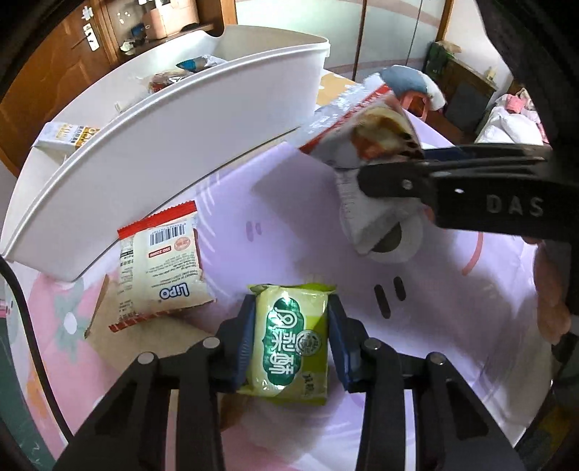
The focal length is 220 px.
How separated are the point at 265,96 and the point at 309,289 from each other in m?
0.133

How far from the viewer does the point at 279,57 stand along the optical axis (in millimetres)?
107

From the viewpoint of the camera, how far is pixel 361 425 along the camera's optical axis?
0.314 ft

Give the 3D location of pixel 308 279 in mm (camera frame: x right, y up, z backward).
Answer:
(13, -21, -135)

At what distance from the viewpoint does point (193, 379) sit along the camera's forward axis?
0.186 ft

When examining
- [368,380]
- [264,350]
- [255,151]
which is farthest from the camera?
[255,151]

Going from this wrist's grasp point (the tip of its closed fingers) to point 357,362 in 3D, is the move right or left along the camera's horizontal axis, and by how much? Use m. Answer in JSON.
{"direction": "right", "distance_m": 0.026}

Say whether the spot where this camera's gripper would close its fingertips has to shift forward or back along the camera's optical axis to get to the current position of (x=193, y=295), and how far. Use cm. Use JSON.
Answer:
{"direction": "back", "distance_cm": 2.0}

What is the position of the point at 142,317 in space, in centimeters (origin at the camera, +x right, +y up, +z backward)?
(-8.0, -3.9, -9.8)

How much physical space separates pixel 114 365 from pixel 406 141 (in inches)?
8.91

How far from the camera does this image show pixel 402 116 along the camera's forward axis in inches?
3.93

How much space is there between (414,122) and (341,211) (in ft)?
0.582

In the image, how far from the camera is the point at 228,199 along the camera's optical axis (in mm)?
159

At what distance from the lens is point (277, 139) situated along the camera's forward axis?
0.184 meters

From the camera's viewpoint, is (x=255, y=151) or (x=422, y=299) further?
(x=255, y=151)

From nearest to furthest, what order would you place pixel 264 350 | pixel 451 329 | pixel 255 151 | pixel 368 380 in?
pixel 368 380 → pixel 264 350 → pixel 451 329 → pixel 255 151

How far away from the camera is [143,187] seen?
12.8 centimetres

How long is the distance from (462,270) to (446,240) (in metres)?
0.028

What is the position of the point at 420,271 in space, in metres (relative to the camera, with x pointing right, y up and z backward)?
(0.092, -0.018, -0.135)

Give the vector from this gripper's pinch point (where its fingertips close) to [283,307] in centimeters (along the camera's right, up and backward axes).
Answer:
(-0.2, 0.5, 2.5)

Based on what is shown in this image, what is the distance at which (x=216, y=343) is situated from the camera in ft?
0.249

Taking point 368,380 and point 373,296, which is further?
point 373,296

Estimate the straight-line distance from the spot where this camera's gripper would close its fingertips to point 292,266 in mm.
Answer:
23

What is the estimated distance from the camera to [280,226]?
0.149 metres

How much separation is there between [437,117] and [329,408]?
2141mm

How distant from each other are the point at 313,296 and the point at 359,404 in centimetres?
7.5
